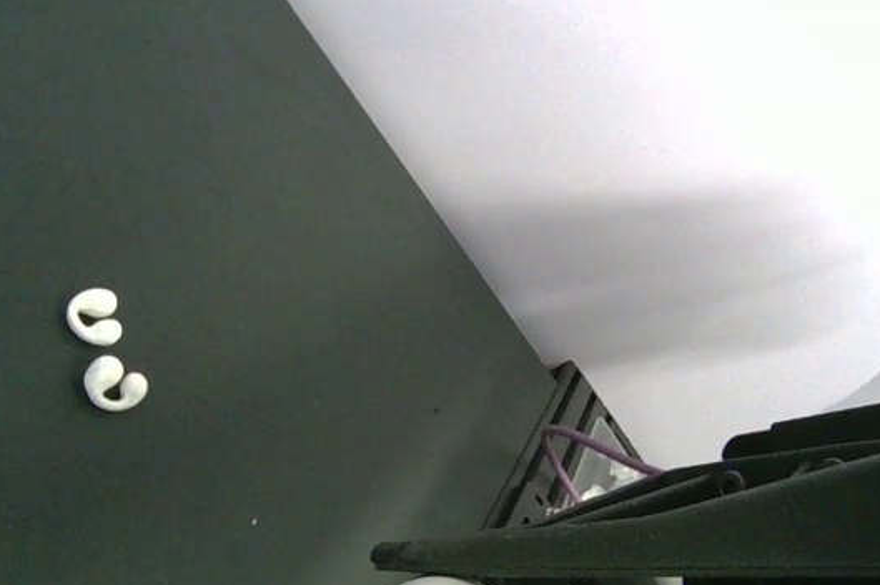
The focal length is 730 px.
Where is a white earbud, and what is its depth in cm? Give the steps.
Position in the image: (103, 376)
Endpoints: (86, 369), (138, 402)
Apparent span = sqrt((138 - 86)^2 + (402 - 369)^2) = 62 px
Physical span: about 2.7 cm
Distance = focal length * physical span / apparent span = 730 * 2.7 / 62 = 31.8 cm
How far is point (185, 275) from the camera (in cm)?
40.6
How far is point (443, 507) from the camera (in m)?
0.490
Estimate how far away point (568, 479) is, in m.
0.607
